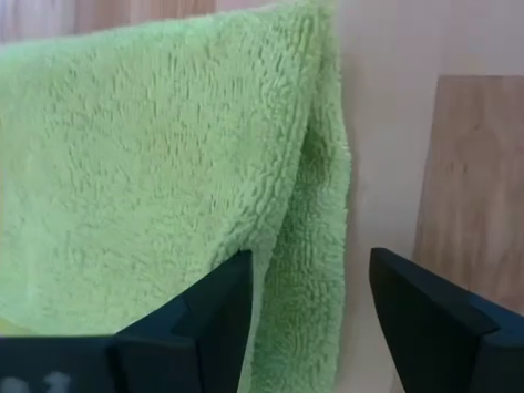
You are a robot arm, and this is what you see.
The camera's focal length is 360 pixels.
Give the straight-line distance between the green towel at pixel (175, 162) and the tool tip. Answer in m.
0.067
